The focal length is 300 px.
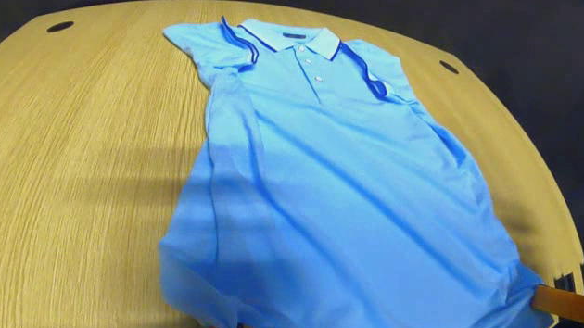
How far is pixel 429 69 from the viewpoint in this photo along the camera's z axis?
0.561 meters

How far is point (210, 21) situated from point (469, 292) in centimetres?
56.8

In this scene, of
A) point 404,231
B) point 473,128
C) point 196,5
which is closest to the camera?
point 404,231

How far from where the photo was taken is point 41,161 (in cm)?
19.5

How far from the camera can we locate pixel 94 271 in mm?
151

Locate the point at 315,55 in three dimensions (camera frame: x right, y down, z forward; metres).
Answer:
(0.043, -0.189, 0.426)

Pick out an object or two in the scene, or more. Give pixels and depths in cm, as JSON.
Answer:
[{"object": "shirt", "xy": [328, 198], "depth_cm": 23.9}]

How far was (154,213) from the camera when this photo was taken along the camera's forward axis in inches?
7.64

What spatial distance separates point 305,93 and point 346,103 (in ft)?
0.166

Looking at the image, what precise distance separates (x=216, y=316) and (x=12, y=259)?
0.162 meters

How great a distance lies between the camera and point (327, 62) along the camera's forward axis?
42.1 centimetres

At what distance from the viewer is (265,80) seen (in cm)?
33.8

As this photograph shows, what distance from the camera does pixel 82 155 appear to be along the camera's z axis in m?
0.211

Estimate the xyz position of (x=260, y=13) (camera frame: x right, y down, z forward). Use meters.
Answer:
(-0.044, -0.360, 0.546)

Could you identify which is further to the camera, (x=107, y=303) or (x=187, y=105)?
(x=187, y=105)

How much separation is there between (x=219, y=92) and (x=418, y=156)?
8.90 inches

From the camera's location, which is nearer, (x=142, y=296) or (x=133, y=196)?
(x=142, y=296)

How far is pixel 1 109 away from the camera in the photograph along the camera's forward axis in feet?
0.730
